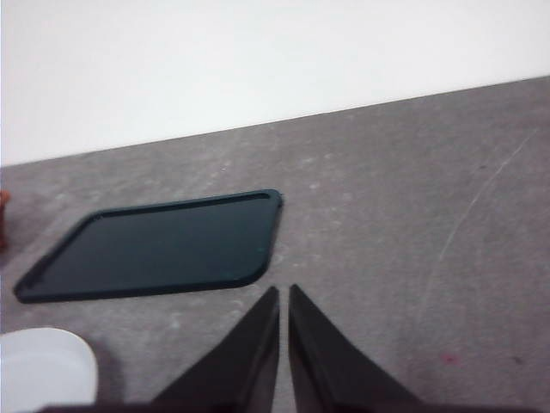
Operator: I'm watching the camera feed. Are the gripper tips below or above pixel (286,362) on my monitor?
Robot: above
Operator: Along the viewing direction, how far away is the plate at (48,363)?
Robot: 29.8 cm
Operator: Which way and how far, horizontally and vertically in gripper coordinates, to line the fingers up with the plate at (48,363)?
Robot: left: 18.0 cm and down: 14.9 cm
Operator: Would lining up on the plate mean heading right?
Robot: no
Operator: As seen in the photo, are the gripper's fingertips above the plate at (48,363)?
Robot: yes
